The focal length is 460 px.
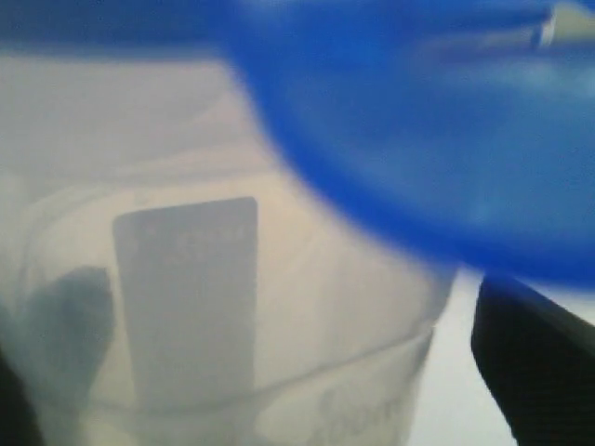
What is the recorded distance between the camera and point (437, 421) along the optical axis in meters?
0.188

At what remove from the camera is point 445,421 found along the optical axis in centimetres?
18.9
